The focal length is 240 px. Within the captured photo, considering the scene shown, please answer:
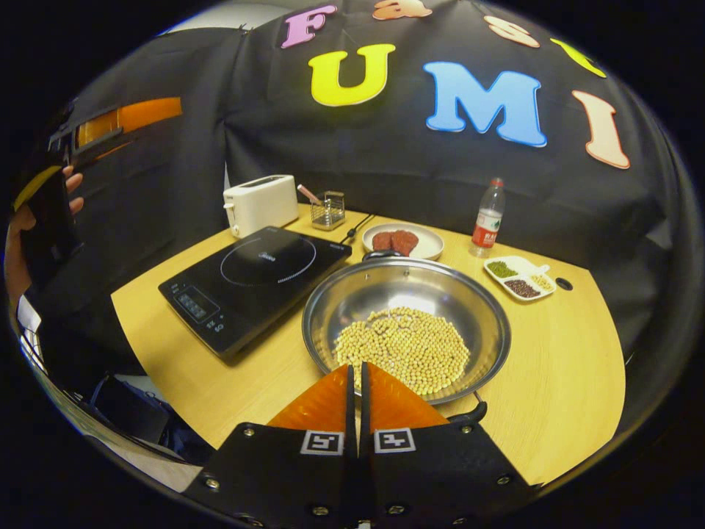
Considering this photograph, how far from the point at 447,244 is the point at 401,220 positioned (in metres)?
0.198

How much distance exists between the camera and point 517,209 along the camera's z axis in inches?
20.80

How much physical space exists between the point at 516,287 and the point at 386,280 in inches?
11.37

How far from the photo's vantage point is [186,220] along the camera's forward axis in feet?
3.233

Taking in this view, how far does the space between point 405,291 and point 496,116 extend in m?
0.594

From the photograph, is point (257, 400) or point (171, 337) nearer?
point (257, 400)

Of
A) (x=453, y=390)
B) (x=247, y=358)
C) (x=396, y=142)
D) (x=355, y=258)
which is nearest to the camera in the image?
(x=453, y=390)

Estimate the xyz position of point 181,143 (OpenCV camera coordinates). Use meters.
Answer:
(-0.855, -0.696, 0.781)

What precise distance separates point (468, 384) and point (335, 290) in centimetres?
22.9

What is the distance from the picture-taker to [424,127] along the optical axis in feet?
1.791

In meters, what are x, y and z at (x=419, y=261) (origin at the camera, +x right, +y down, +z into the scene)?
(0.110, -0.005, 0.374)

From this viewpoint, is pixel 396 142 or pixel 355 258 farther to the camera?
pixel 396 142

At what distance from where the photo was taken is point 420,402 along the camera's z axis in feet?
0.294

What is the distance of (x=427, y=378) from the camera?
25.3cm

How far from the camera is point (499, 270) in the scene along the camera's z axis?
1.515 feet

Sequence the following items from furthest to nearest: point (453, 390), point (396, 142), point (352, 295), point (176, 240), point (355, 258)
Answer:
point (176, 240) → point (396, 142) → point (355, 258) → point (352, 295) → point (453, 390)

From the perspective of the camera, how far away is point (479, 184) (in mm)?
562

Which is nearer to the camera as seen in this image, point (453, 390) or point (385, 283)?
point (453, 390)

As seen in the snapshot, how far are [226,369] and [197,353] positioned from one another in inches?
2.64

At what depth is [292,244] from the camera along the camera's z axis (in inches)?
19.13

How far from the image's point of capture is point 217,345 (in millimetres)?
242

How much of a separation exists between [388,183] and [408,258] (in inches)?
16.59

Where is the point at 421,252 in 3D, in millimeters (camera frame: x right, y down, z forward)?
(172, -35, 565)
